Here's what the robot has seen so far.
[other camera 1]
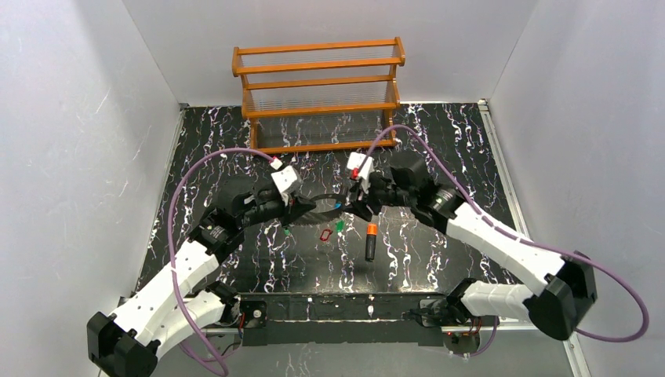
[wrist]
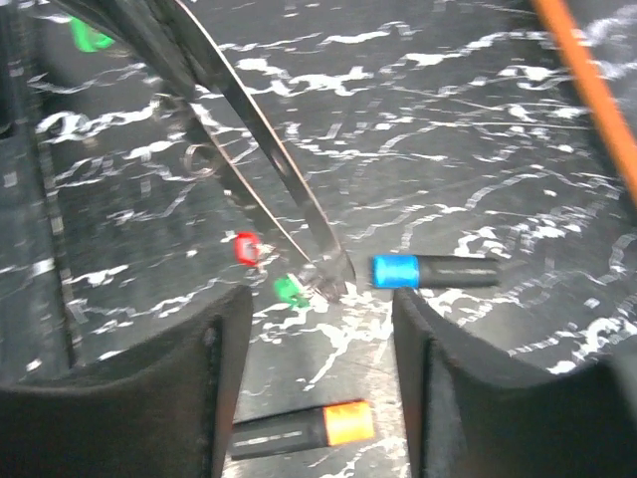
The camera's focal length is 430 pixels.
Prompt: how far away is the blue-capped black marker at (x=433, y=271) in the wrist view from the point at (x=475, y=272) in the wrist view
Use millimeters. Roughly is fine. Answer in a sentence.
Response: The distance separating the point at (x=475, y=272) in the wrist view and the blue-capped black marker at (x=433, y=271) in the wrist view is roughly 35 mm.

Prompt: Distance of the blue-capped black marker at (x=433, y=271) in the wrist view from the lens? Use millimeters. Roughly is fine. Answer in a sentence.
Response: From where the picture was taken, the blue-capped black marker at (x=433, y=271) in the wrist view is about 340 mm away.

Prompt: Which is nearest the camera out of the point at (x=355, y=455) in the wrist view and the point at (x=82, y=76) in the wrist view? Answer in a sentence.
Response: Between the point at (x=355, y=455) in the wrist view and the point at (x=82, y=76) in the wrist view, the one more in the foreground is the point at (x=355, y=455) in the wrist view.

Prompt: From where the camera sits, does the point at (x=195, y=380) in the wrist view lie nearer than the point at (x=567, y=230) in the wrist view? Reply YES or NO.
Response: YES.

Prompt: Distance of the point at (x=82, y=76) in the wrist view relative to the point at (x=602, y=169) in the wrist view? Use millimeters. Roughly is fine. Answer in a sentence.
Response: Going straight from the point at (x=602, y=169) in the wrist view to the point at (x=82, y=76) in the wrist view covers 472 mm.

